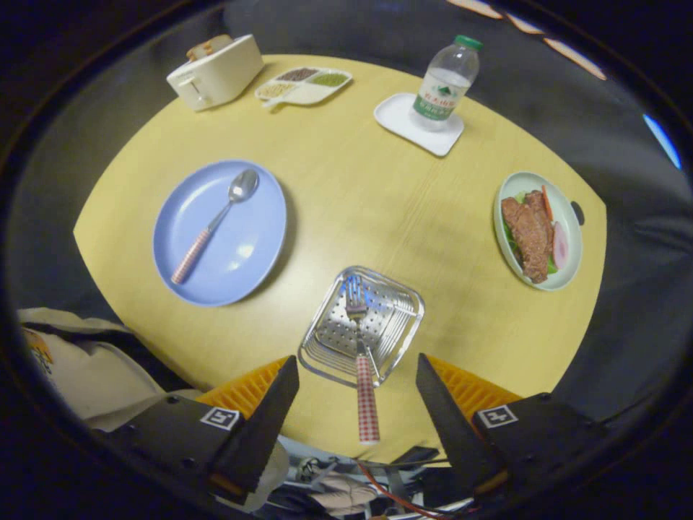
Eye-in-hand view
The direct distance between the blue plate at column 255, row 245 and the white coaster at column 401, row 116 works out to 31 cm.
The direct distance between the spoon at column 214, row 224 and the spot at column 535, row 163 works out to 55 cm.
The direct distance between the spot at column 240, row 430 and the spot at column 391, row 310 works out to 23 cm.
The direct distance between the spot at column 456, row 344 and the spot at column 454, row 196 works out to 23 cm.
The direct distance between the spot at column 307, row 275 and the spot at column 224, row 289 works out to 11 cm.
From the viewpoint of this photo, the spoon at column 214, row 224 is 28 cm away.
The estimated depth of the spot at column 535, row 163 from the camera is 30 cm.
